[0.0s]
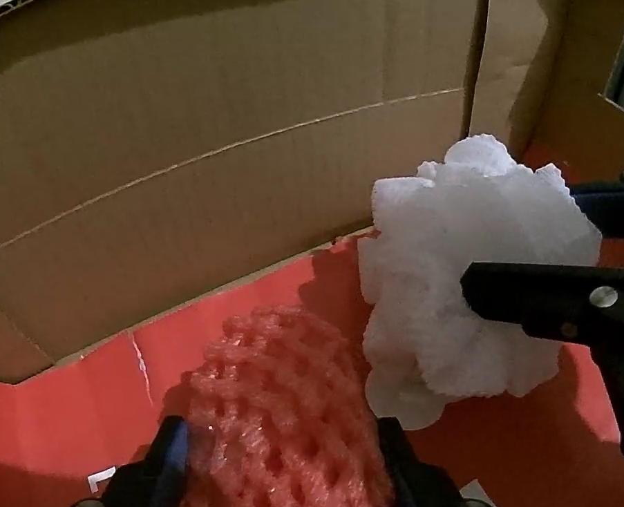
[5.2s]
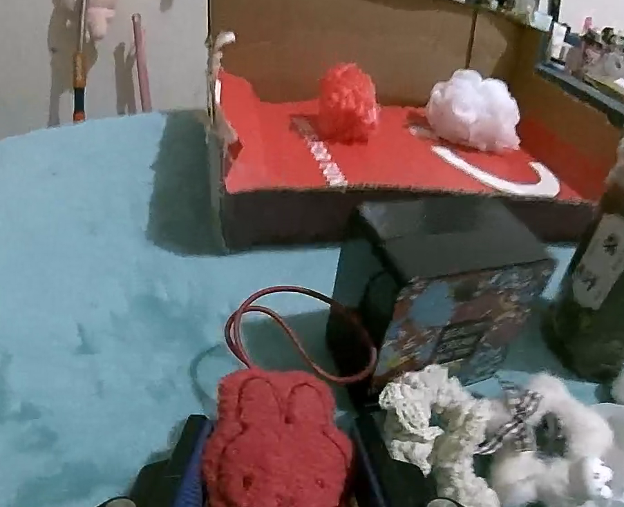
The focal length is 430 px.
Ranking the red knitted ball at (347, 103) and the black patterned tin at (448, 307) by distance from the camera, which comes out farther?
The red knitted ball.
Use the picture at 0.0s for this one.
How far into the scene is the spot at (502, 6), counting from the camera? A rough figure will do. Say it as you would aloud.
One hundred sixty-two millimetres.
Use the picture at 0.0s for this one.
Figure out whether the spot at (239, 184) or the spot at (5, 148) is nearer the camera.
The spot at (5, 148).
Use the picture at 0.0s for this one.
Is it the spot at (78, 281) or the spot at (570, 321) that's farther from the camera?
The spot at (78, 281).
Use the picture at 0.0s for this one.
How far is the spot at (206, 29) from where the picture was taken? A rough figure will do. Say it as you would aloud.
One hundred twenty-two millimetres.
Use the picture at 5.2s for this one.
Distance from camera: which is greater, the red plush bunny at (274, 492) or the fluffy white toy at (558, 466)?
The fluffy white toy.
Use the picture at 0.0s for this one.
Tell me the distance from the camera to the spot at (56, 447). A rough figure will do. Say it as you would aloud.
One hundred thirty-six millimetres.
